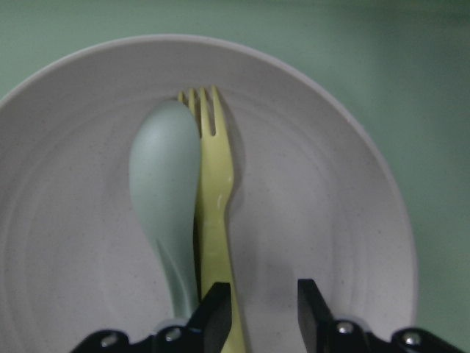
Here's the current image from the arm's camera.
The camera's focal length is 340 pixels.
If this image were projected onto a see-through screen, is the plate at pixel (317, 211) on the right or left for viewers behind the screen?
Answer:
left
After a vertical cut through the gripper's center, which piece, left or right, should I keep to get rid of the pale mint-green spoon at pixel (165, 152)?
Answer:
right
